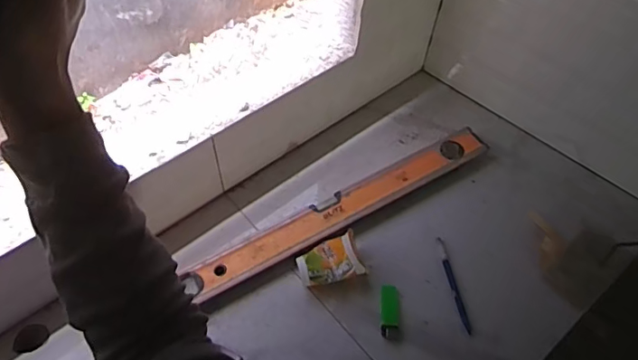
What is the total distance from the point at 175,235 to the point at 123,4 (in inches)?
61.31

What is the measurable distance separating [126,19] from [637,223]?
1.926 meters

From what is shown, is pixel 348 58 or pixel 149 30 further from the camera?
pixel 149 30

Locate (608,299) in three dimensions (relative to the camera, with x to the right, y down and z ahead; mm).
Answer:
(611, 253, 1068)

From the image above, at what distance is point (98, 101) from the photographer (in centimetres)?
218.7

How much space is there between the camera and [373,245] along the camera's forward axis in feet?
2.546

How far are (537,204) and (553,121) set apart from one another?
14.9 centimetres

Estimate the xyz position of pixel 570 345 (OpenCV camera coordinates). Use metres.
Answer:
(0.613, 0.402, 1.234)

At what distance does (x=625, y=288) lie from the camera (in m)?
1.017

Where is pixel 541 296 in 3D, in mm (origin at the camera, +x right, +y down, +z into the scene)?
(319, 166, 725)

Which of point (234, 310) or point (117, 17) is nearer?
point (234, 310)

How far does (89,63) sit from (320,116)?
1.567 metres

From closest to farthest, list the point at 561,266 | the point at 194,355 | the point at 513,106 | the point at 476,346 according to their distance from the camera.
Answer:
the point at 194,355 → the point at 476,346 → the point at 561,266 → the point at 513,106

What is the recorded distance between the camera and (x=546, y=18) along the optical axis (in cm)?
78.9

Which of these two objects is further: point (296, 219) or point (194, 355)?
point (296, 219)

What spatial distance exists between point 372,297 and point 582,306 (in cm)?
29.9

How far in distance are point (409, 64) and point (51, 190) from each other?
2.422 ft

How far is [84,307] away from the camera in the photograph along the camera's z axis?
0.393 m

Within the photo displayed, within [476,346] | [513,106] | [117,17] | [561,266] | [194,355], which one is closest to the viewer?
[194,355]

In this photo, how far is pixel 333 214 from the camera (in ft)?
2.570

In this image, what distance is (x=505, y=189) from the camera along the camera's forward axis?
0.833 metres

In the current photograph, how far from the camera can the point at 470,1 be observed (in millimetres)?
848

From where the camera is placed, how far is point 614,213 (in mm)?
781
